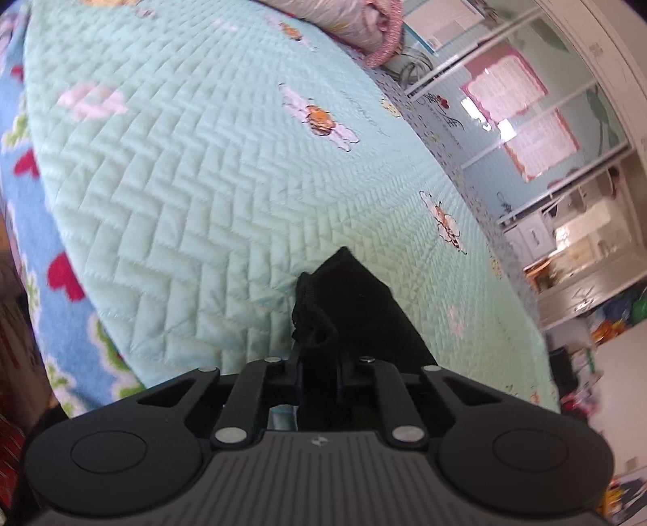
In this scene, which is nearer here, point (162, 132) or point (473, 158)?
point (162, 132)

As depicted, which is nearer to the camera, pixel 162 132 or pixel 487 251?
pixel 162 132

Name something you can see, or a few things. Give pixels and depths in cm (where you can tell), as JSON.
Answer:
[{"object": "wardrobe", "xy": [538, 121], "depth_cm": 168.4}, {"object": "black garment", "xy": [352, 307]}, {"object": "blue blanket", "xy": [53, 291]}, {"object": "rolled duvet", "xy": [364, 24], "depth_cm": 88.3}]

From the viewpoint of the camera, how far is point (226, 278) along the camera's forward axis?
17.1 cm

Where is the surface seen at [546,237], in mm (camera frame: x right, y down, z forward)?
(1943, -327, 2030)

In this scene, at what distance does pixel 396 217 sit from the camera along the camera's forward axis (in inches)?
15.80

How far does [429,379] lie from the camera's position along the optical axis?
0.083 m

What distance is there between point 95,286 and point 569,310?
3.159 m

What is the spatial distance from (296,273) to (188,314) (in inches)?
3.55

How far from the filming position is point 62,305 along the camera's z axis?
10.4cm

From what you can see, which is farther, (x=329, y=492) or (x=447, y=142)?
(x=447, y=142)

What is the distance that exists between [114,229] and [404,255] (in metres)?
0.314

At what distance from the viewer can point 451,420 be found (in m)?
0.063

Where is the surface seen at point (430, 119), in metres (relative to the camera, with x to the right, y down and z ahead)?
(0.915, -1.282, 2.131)

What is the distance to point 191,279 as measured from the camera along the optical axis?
0.504ft

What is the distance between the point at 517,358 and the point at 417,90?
2.266 metres

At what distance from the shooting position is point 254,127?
0.872ft

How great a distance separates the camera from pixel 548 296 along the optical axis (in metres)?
2.661
